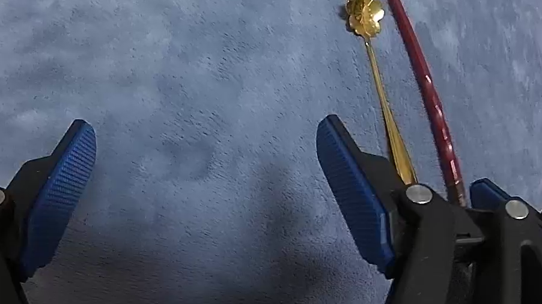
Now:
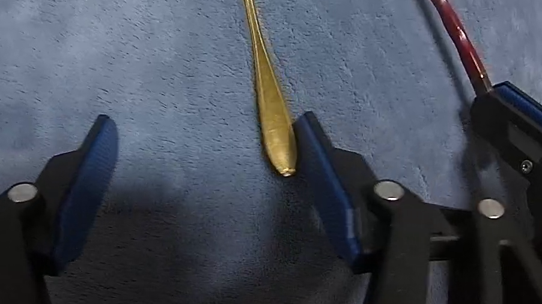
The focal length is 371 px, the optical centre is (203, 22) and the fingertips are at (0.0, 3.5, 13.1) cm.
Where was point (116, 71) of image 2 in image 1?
[284, 124]
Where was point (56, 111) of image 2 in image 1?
[234, 151]
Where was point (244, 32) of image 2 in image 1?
[374, 103]
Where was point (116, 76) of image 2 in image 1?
[284, 128]
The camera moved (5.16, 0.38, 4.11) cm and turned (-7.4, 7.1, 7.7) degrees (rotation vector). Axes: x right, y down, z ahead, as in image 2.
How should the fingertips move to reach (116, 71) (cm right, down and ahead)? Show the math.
Match in image 1: (284, 124)
Lens distortion: small
Corrected for the turn = (284, 124) rotated by (7.4, -7.1, -7.7) degrees = (245, 64)
Shift in x = 245 - 116 = 129 px
Pixels from centre = 245 - 203 = 42 px
Depth = (focal length * move right - pixels from centre * move ahead) / shift = (371 * 5.16 - 42 * 4.11) / 129 = (1914.36 - 172.62) / 129 = 1741.74 / 129 = 13.5 cm
Right of the camera = (x - centre x) * depth / focal length = (116 - 203) * 13.5 / 371 = -3.2 cm
Down from the camera = (y - centre y) * depth / focal length = (71 - 22) * 13.5 / 371 = 1.8 cm
Offset = (right, down, depth) - fingertips = (-3.2, 1.8, 13.5) - (0.0, 3.5, 13.1) = (-3.2, -1.7, 0.4) cm
Between the fingers? maybe
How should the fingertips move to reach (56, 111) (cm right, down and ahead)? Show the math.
Match in image 1: (234, 151)
Lens distortion: too large to triangulate
Depth: about 12.0 cm
Right of the camera: about -5.1 cm
Down from the camera: about 3.1 cm
Offset = (right, down, depth) - fingertips = (-5.1, 3.1, 12.0) - (0.0, 3.5, 13.1) = (-5.1, -0.4, -1.1) cm
Between the fingers? no
